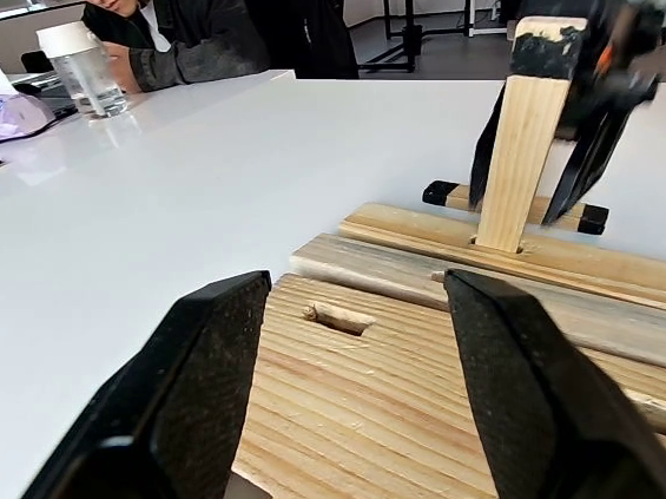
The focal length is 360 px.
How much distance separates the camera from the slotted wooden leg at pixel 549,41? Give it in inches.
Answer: Somewhere near 6.3 inches.
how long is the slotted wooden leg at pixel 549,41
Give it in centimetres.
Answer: It measures roughly 12.2 centimetres.
